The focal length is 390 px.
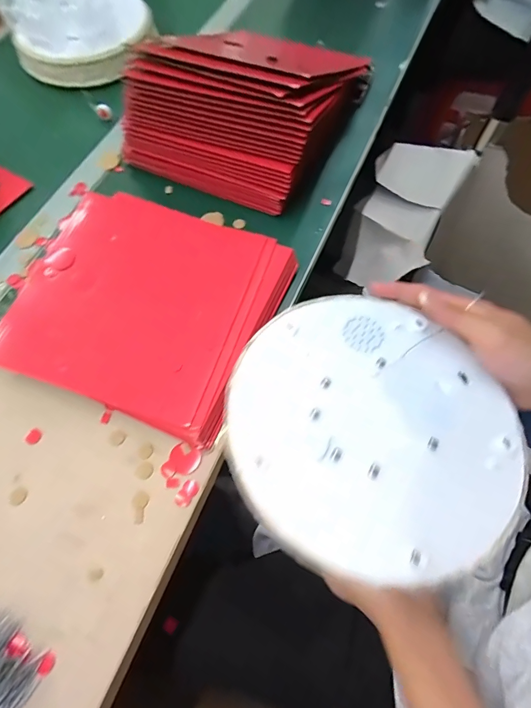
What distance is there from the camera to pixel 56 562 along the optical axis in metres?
0.314

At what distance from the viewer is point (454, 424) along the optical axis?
0.928ft

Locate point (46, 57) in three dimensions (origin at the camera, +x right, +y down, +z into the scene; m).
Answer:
(-0.324, -0.439, 0.571)

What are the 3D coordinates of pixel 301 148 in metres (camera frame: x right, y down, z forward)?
(0.038, -0.219, 0.410)

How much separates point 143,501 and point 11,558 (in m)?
0.111

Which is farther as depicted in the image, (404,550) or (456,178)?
(456,178)

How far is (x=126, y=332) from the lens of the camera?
0.382 m

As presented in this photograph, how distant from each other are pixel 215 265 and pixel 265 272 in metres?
0.056

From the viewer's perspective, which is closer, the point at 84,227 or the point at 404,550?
the point at 404,550

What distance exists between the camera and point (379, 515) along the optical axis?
0.803ft

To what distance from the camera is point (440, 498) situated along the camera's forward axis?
25.3 cm

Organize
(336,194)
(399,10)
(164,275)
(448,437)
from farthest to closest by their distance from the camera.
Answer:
1. (399,10)
2. (336,194)
3. (164,275)
4. (448,437)

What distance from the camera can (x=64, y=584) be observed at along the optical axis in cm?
30.7

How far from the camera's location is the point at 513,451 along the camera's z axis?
0.897 ft

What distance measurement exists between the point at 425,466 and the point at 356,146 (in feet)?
1.485

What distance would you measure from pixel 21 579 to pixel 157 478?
127 mm

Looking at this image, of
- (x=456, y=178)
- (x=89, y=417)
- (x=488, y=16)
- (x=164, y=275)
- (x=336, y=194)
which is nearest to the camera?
(x=89, y=417)

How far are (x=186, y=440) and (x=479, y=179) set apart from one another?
2.130ft

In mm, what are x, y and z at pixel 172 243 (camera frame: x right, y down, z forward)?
(-102, -121, 423)

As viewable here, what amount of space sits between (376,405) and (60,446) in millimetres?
287

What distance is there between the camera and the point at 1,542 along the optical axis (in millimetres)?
321

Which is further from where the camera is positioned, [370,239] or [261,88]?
[370,239]

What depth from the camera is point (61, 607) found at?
29.9 centimetres
